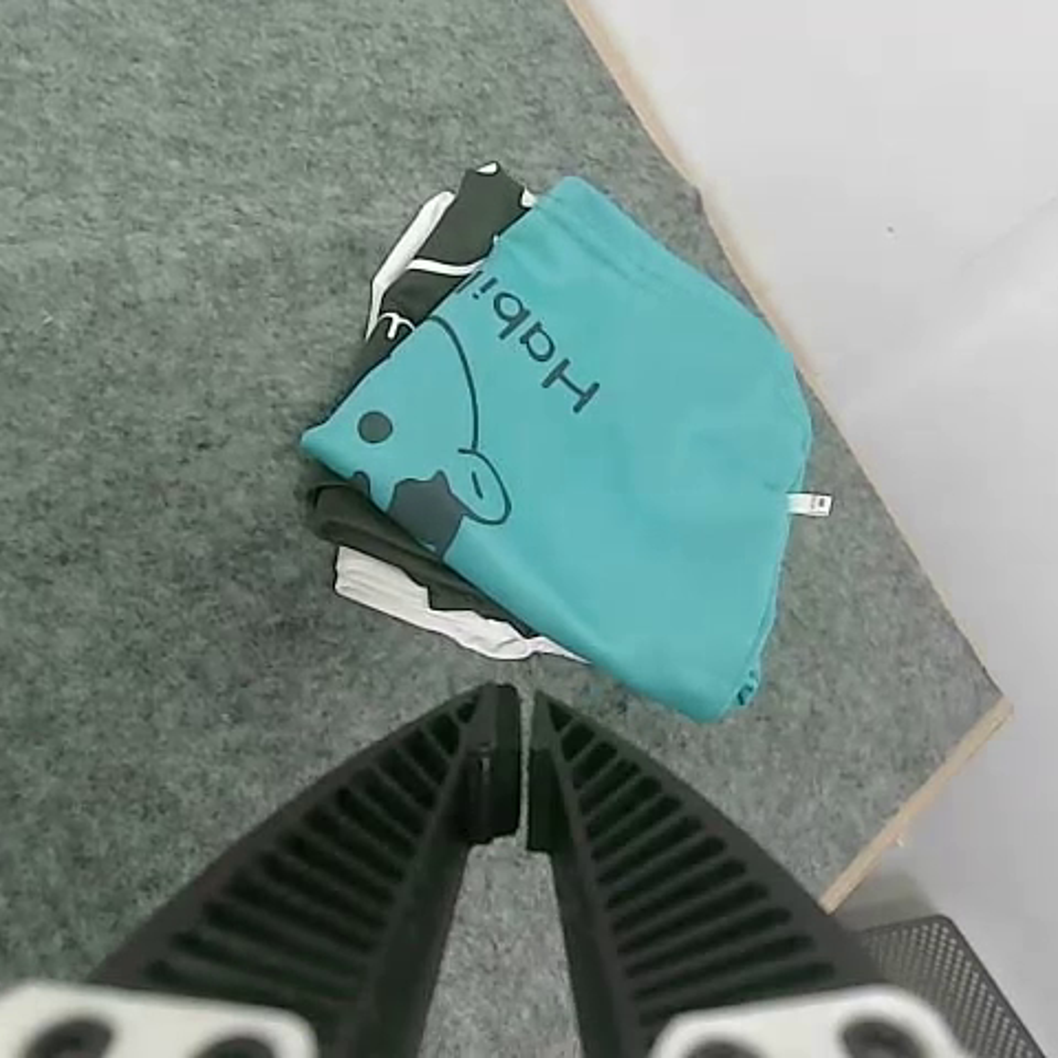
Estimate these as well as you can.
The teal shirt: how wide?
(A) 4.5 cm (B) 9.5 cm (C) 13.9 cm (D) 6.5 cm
C

